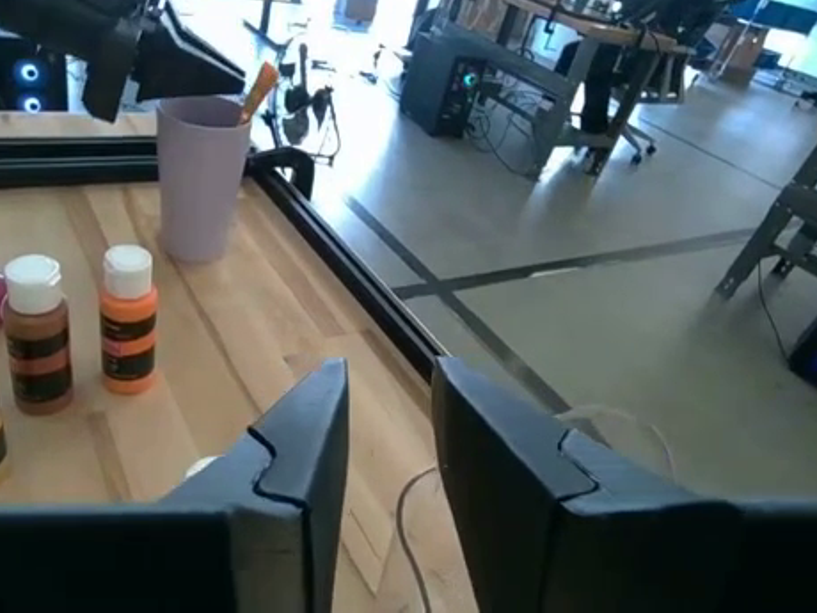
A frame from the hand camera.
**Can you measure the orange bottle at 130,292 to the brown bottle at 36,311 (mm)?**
About 50 millimetres.

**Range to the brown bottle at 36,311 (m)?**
About 0.313 metres.

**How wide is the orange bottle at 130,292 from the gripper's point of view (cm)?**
About 3.1 centimetres.

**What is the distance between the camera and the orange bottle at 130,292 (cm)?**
About 33.9 centimetres.

